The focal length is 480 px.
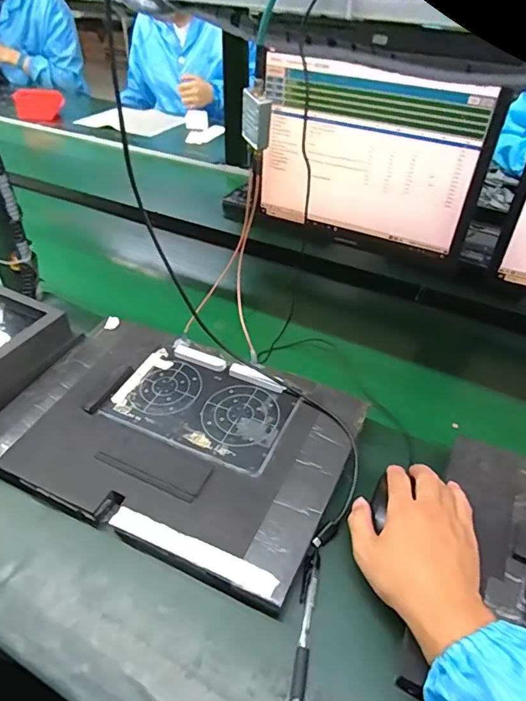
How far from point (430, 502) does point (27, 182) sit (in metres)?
0.992

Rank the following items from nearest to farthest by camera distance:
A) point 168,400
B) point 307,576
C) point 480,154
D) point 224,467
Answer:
point 307,576, point 224,467, point 168,400, point 480,154

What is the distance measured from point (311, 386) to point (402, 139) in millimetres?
396

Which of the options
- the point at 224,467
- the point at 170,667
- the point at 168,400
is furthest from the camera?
the point at 168,400

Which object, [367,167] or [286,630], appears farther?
[367,167]

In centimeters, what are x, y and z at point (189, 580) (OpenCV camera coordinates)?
(-6.9, 21.7, 45.1)

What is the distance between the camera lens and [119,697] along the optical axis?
38.2 cm

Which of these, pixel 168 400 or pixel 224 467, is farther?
pixel 168 400

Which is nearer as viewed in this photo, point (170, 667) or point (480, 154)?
point (170, 667)

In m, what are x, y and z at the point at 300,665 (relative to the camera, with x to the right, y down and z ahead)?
(0.032, 0.262, 0.397)

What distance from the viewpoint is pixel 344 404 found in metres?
0.575

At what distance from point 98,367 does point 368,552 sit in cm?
39.7

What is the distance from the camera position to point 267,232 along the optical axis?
901 millimetres

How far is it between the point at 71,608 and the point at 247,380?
29.8 centimetres

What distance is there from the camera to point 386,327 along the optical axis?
3.026ft

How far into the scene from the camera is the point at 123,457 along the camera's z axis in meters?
0.513

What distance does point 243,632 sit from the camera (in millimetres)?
418

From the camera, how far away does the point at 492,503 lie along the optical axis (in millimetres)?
483

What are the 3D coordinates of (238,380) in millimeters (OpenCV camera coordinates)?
(-30, 38, 603)

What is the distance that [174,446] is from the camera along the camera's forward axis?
528mm

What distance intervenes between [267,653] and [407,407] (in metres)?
0.537

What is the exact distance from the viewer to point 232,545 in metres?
0.452

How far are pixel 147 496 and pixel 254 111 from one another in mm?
379
